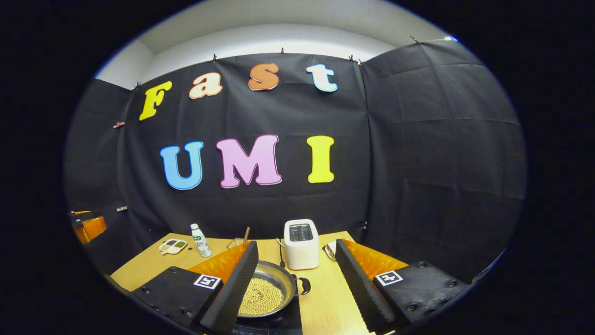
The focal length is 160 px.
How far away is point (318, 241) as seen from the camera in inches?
19.24

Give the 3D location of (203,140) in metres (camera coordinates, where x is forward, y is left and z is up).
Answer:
(0.810, 0.568, 0.194)

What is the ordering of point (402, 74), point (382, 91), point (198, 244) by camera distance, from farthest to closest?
point (382, 91) → point (402, 74) → point (198, 244)

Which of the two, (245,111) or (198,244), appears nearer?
(198,244)

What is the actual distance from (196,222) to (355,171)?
1142mm

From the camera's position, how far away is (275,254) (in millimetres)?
615

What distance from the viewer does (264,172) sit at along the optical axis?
894 millimetres

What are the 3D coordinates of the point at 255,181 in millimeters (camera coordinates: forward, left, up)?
(885, 242, -89)

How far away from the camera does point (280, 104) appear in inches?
35.38

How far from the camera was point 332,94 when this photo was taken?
37.84 inches

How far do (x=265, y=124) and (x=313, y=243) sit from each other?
756 millimetres

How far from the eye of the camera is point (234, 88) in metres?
0.83

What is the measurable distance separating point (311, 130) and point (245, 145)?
0.41 metres

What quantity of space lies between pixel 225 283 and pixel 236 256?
44mm

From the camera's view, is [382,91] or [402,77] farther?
[382,91]

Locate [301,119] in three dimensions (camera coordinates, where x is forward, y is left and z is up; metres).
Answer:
(0.927, -0.028, 0.340)

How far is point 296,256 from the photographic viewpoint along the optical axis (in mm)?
475

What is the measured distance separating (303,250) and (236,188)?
57.9 centimetres

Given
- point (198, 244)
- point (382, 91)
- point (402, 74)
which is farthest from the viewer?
point (382, 91)

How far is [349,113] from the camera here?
0.99 m

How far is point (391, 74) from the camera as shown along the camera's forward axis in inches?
29.62

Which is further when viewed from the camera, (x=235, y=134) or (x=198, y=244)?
(x=235, y=134)

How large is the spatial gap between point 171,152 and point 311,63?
1.20 metres
